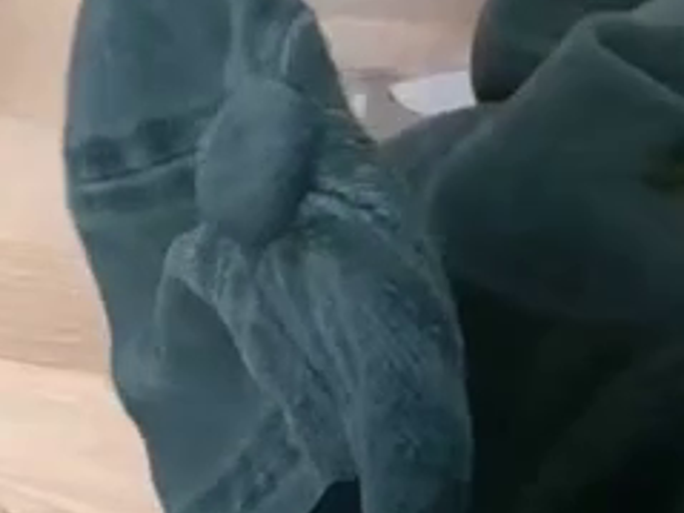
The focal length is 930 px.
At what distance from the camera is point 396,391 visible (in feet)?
0.301

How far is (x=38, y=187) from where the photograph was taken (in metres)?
0.355

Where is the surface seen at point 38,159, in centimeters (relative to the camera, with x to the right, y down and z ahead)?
(-11.5, -3.6, 35.4)

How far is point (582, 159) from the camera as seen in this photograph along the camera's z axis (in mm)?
131

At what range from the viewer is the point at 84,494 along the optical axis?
35.7cm

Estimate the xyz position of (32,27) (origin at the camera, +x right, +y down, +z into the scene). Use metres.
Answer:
(-0.115, -0.084, 0.353)

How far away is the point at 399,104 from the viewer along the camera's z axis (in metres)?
0.324

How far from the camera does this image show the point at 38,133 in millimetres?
354

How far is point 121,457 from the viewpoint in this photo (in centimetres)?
35.4

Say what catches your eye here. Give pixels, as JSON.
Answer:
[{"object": "green hat", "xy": [256, 333]}]

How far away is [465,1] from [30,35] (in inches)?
6.31

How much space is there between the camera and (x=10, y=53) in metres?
0.355
